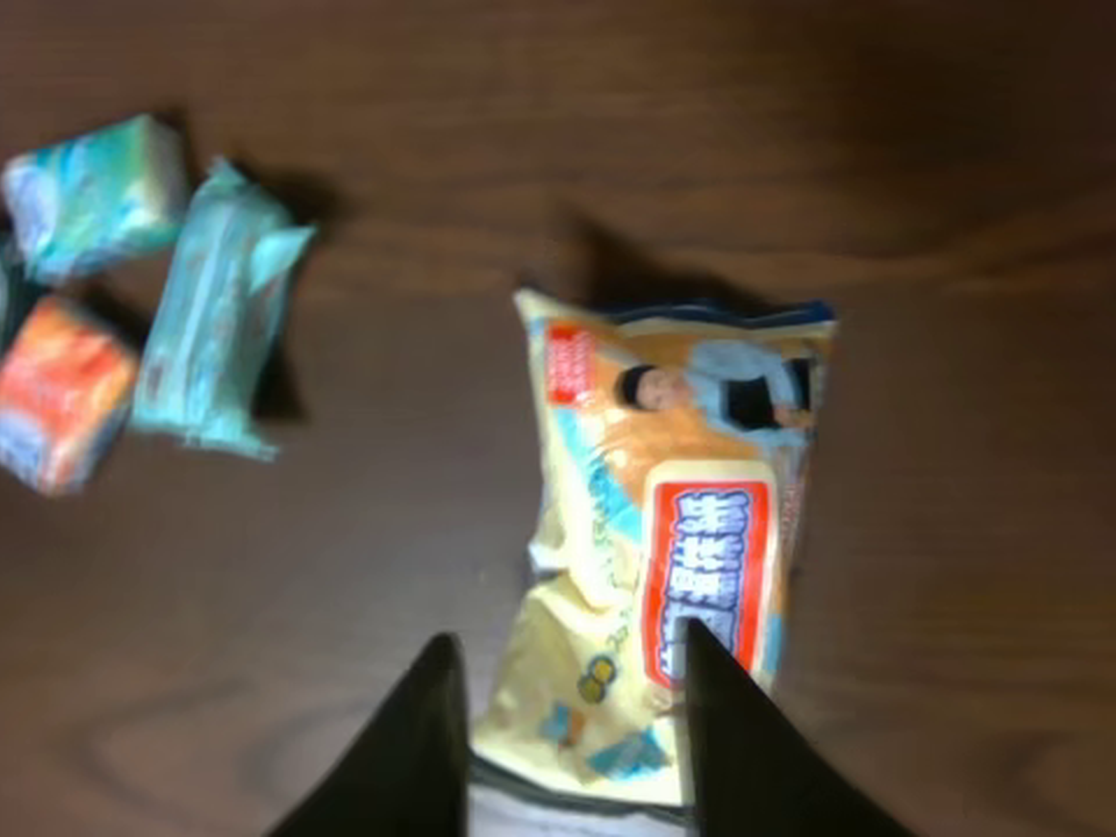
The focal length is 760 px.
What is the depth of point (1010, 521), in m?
0.31
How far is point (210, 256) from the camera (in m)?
0.31
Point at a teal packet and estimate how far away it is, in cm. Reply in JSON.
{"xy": [219, 317], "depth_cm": 31.2}
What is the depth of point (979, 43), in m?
0.30
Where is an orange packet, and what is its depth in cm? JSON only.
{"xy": [54, 398], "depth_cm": 33.7}
